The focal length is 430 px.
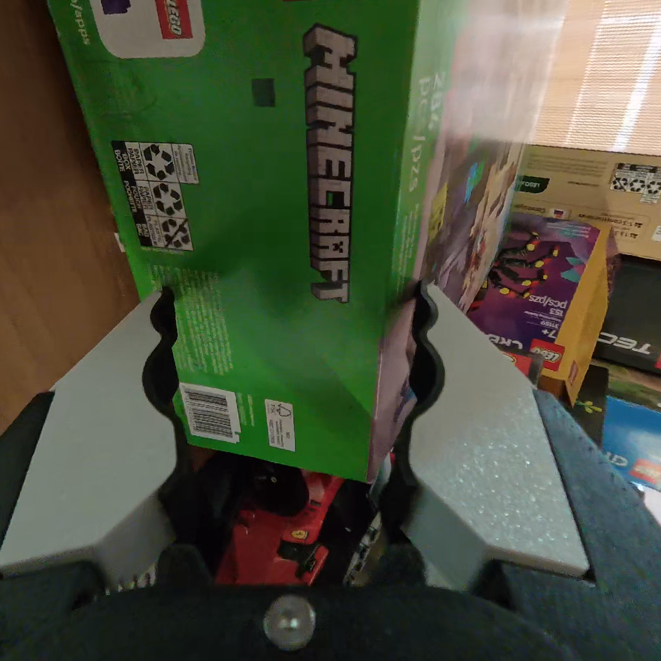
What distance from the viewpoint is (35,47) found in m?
0.104

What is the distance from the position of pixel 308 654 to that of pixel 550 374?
0.295 metres

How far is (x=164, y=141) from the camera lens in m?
0.111

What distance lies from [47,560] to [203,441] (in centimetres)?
13.1

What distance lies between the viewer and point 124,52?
0.328 feet

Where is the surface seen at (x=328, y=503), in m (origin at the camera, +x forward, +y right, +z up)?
(0.204, -0.003, -0.082)

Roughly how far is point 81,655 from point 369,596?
0.108 feet

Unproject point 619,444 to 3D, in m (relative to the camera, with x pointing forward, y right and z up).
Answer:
(0.397, 0.246, -0.098)

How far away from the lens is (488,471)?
0.246 feet

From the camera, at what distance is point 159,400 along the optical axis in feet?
0.313

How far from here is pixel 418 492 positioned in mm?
71

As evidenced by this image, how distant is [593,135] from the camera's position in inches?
21.82

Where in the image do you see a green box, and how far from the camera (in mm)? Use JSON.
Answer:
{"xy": [270, 147], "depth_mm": 106}

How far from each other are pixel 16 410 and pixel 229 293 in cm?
7.6

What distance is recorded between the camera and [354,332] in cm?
13.2

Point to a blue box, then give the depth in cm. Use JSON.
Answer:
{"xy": [651, 445], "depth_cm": 38.6}
